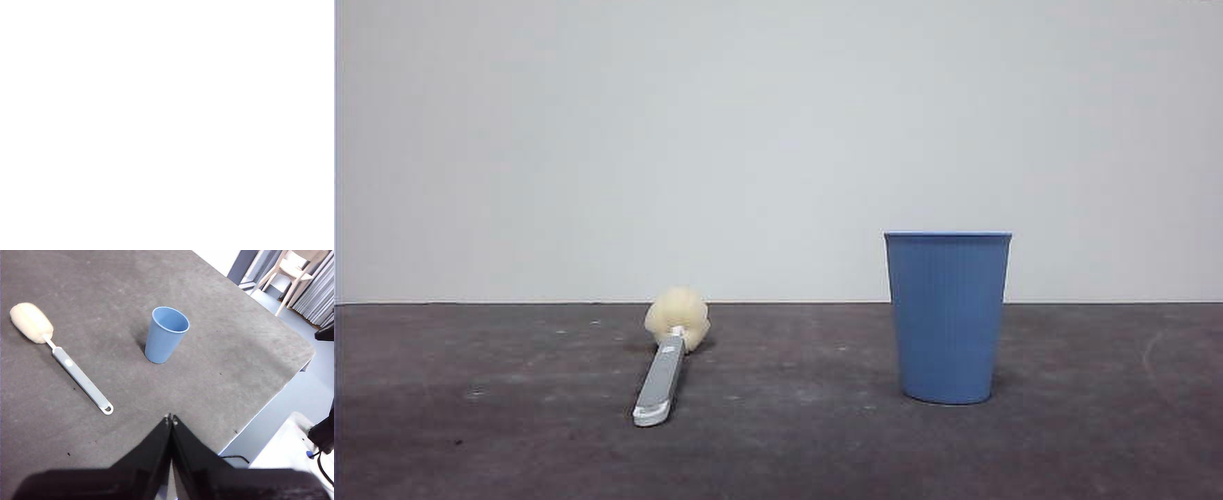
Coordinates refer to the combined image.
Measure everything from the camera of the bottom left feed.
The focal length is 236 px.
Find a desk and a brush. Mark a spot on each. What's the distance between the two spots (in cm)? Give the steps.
Desk: pixel (229, 370), depth ≈ 62.8 cm
Brush: pixel (62, 356), depth ≈ 44.2 cm
Gap across the image ≈ 35.7 cm
Depth gap = 62.8 − 44.2 = 18.6 cm
Distance = √(gap across the image² + depth gap²) = √(35.7² + 18.6²) = 40.3 cm
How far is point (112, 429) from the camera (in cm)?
40.5
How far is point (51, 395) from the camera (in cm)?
40.7
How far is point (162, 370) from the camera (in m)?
0.54
